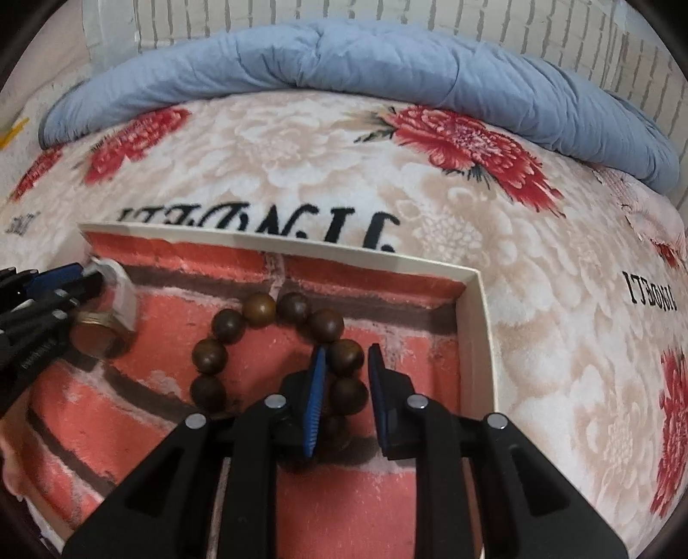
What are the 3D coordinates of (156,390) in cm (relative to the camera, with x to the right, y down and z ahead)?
(-10.9, 6.3, 11.5)

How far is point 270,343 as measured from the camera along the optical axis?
140 mm

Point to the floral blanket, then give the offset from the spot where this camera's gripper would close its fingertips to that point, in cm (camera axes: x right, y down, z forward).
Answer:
(301, 172), offset (-4.0, -13.6, 9.6)

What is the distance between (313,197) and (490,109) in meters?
0.40

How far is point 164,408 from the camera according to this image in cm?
11.1

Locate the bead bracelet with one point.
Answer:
(258, 308)

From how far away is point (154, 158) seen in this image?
0.835 ft

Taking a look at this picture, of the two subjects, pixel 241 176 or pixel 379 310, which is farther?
pixel 241 176

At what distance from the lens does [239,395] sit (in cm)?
12.3

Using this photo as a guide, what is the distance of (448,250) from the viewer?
18.6 centimetres

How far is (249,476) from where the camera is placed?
0.04 meters

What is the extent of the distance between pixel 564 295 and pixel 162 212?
1.184 feet

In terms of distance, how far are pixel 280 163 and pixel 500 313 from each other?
9.03 inches

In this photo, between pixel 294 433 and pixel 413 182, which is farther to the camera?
pixel 413 182

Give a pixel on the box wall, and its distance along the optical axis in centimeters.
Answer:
[473,327], 13.5 centimeters

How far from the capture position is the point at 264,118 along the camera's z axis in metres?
0.31

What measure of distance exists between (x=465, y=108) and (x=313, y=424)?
0.50 m

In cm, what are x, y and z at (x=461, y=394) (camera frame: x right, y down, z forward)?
(6.6, 6.4, 13.0)

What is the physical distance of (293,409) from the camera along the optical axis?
0.242 feet
